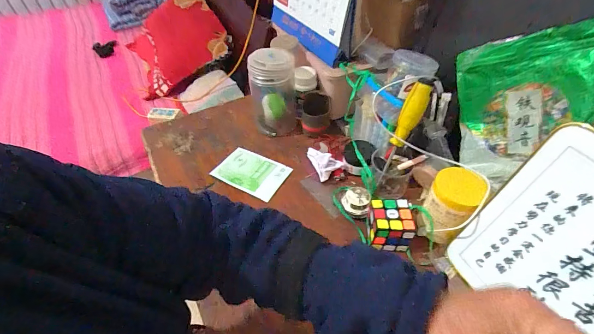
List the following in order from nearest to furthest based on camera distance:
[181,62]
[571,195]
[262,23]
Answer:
[571,195] → [262,23] → [181,62]

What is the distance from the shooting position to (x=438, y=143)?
0.474 m

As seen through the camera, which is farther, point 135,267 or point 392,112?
point 392,112

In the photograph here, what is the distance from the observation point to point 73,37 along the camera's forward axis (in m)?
1.893

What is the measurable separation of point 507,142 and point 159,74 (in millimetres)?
1428

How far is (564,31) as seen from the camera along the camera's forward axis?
0.375 m

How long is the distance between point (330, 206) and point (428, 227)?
0.158m

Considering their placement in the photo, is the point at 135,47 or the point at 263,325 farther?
the point at 135,47

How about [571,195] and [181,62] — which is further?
[181,62]

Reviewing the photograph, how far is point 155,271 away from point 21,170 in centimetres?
11.4

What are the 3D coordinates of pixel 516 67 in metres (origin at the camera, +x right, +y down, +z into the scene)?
(0.303, -0.137, 0.426)

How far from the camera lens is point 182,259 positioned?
24.9cm

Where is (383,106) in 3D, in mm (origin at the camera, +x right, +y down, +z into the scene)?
(145, -102, 515)

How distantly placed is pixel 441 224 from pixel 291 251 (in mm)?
276

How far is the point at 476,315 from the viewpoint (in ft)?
0.597

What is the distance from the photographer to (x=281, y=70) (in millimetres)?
551

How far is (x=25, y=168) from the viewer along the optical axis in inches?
7.75

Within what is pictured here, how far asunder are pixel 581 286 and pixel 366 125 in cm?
36.9

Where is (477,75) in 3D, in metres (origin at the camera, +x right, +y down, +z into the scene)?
(0.273, -0.139, 0.465)

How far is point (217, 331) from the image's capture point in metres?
0.386

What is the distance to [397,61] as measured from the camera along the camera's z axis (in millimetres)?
482

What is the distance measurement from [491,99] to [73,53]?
7.096ft

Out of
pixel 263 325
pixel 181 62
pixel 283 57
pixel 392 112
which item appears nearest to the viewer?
pixel 263 325
